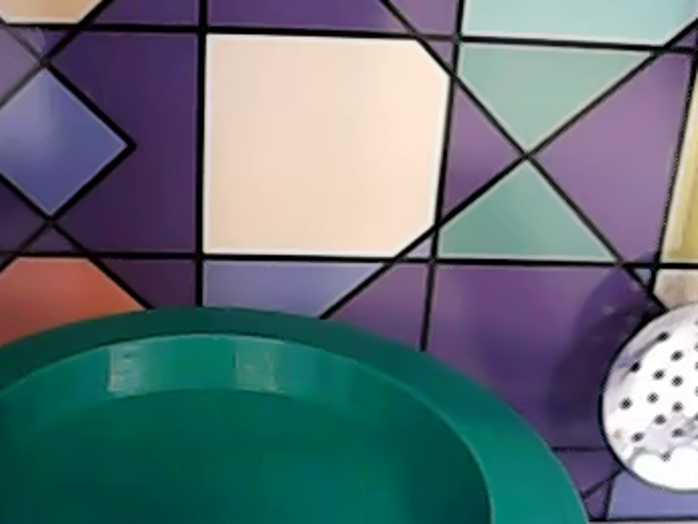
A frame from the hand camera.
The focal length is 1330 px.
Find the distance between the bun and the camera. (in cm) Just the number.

No bun in this image.

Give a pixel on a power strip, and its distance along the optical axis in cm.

Not found.

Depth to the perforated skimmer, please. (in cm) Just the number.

35.8

